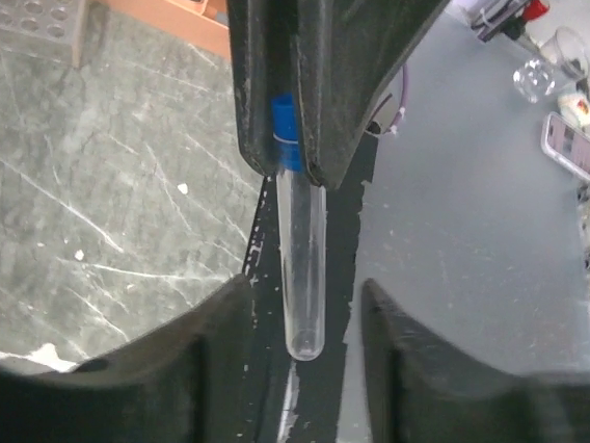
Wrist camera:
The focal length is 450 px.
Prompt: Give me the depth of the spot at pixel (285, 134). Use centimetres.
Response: 9.9 cm.

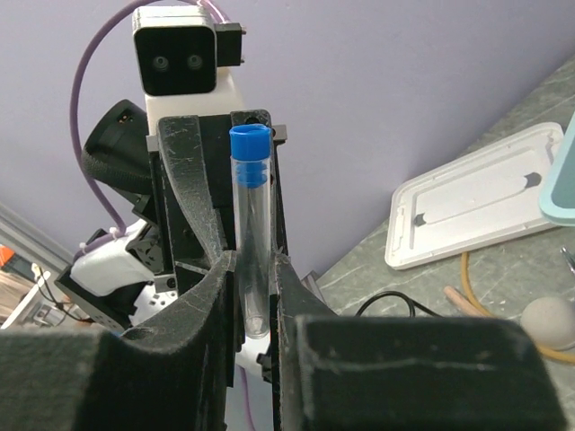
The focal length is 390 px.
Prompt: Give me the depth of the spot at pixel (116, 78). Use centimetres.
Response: 61.6 cm.

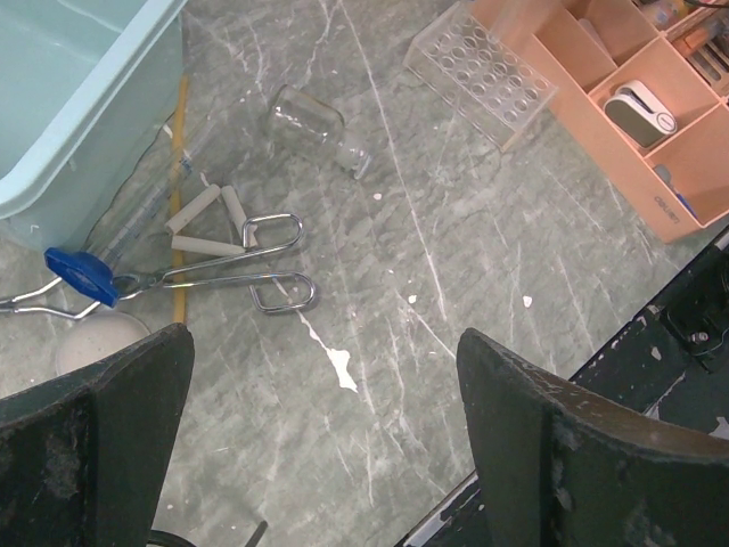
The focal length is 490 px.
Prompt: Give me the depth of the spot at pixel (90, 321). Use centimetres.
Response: 32.6 cm.

